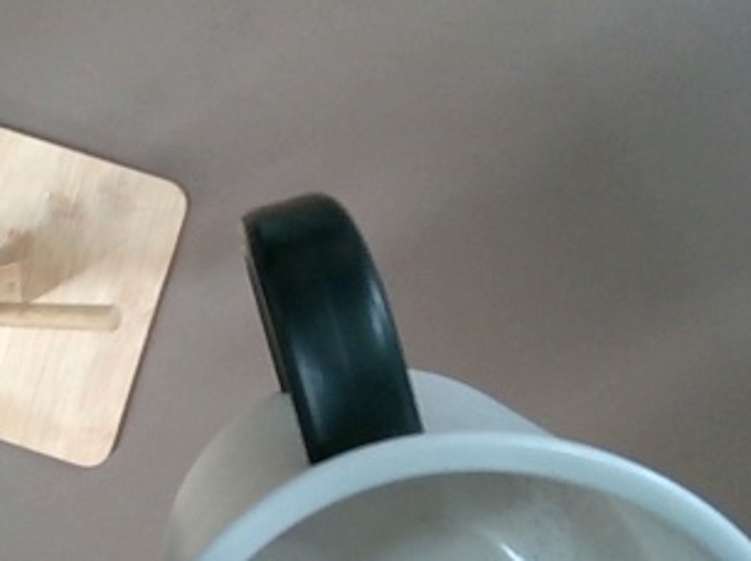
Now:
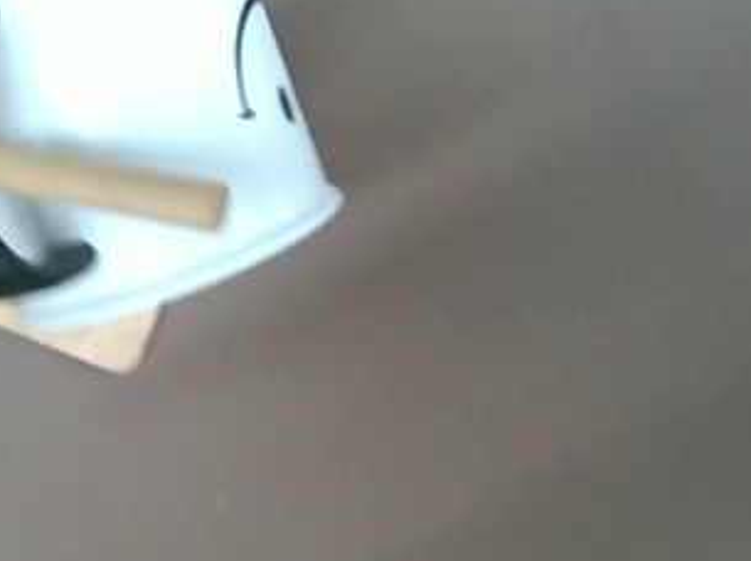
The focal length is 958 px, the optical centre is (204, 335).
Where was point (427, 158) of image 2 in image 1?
[377, 235]
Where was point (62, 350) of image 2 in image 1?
[34, 449]
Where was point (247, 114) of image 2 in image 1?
moved
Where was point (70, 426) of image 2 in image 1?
[49, 521]
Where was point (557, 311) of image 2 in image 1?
[525, 377]
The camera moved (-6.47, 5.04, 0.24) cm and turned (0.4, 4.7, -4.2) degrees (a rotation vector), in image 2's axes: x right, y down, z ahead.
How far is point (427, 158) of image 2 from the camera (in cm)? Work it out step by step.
In image 1: (377, 235)
Lens distortion: small
Corrected for the turn = (377, 235) rotated by (-0.4, -4.7, 4.2) degrees = (303, 253)
Parallax in x = 303 - 427 = -124 px
Pixels from centre = 303 - 204 = 99 px
Depth = (focal length × move right - pixels from centre × move ahead) / parallax = (958 × (-6.47) - 99 × 0.24) / (-124) = (-6198.26 - 23.76) / (-124) = -6222.02 / (-124) = 50.2 cm
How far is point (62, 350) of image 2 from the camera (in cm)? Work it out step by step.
In image 1: (34, 449)
Lens distortion: small
Corrected for the turn = (34, 449) rotated by (-0.4, -4.7, 4.2) degrees = (-57, 442)
Parallax in x = -57 - 62 = -119 px
Pixels from centre = -57 - 204 = -261 px
Depth = (focal length × move right - pixels from centre × move ahead) / parallax = (958 × (-6.47) - (-261) × 0.24) / (-119) = (-6198.26 - (-62.64)) / (-119) = -6135.62 / (-119) = 51.6 cm
